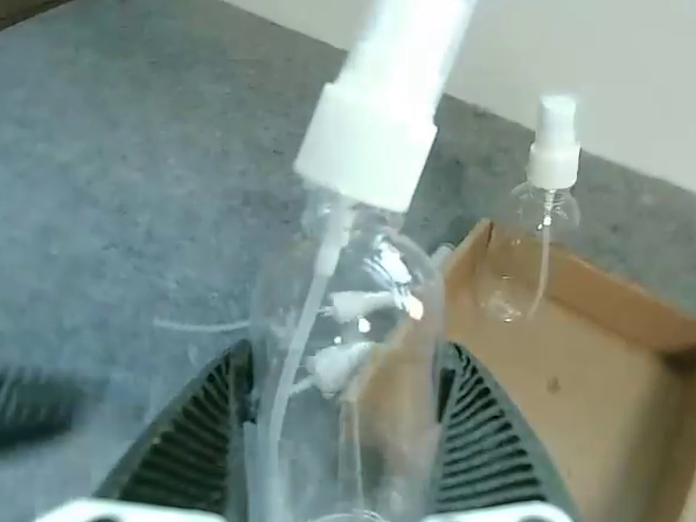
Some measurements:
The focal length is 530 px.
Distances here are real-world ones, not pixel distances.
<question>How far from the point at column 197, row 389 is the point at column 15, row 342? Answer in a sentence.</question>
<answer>The 3D distance between the point at column 15, row 342 and the point at column 197, row 389 comes to 288 mm.</answer>
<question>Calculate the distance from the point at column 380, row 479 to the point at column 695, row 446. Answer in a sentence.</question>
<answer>The direct distance between the point at column 380, row 479 and the point at column 695, row 446 works out to 201 mm.</answer>
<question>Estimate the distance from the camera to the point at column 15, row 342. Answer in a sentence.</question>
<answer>Seen from the camera, the point at column 15, row 342 lies at a depth of 331 mm.</answer>
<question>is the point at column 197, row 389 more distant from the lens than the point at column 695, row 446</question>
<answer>no</answer>
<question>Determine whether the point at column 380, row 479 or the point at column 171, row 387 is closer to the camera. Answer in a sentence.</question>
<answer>In the depth comparison of the point at column 380, row 479 and the point at column 171, row 387, the closer one is the point at column 380, row 479.</answer>
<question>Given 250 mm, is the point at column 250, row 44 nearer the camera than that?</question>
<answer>no</answer>
